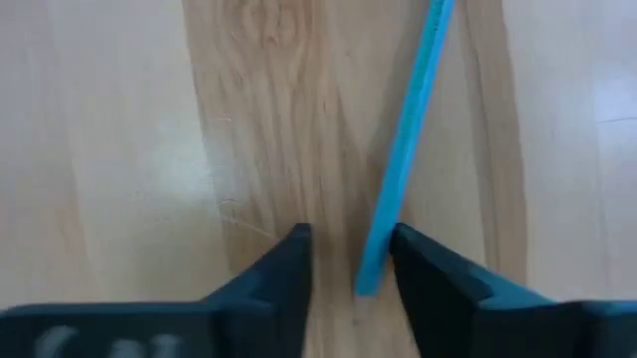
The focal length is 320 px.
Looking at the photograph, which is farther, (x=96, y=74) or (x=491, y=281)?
(x=96, y=74)

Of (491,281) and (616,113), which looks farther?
(616,113)

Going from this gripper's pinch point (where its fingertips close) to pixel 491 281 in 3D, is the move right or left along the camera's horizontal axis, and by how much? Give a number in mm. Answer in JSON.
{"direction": "right", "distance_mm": 25}

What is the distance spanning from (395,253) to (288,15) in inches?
2.97

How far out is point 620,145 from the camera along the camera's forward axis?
3.80 inches

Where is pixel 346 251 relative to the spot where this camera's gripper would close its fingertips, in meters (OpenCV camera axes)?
(-0.002, 0.001, -0.012)

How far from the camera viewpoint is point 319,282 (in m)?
0.098

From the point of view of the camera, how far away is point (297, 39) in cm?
9.1

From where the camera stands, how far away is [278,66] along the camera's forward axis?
0.299 feet

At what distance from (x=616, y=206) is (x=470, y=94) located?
0.058 metres

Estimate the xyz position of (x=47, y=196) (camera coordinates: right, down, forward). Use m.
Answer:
(-0.079, 0.004, 0.092)

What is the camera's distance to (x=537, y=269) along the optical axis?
10.0 cm

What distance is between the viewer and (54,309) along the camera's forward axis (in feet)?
0.117

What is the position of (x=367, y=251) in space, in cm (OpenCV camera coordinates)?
(1.4, 2.0, 9.6)

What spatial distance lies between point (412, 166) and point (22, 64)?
11.4 cm

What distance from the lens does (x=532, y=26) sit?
0.092 metres

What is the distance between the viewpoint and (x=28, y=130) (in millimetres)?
91

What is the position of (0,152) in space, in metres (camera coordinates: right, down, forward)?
(-0.091, -0.009, 0.091)

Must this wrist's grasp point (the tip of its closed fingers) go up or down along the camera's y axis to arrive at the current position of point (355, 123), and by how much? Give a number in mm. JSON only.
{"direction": "up", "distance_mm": 36}

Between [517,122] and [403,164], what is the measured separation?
3.6cm

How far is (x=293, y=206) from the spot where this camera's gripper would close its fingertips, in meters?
0.026

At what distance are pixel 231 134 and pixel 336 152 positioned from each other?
31 millimetres

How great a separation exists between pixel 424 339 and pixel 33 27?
134 millimetres

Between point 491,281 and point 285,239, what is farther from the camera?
point 285,239

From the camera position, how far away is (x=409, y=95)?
0.093m
